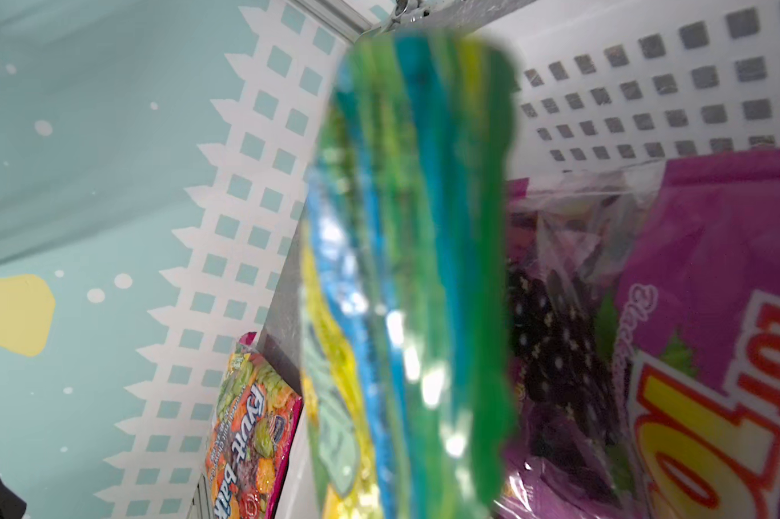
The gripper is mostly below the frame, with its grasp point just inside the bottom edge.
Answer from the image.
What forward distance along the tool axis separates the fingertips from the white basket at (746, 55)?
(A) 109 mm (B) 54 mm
(B)
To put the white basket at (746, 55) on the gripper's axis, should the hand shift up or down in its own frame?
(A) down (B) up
(B)
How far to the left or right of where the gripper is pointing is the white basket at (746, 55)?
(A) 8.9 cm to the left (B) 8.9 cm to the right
(B)
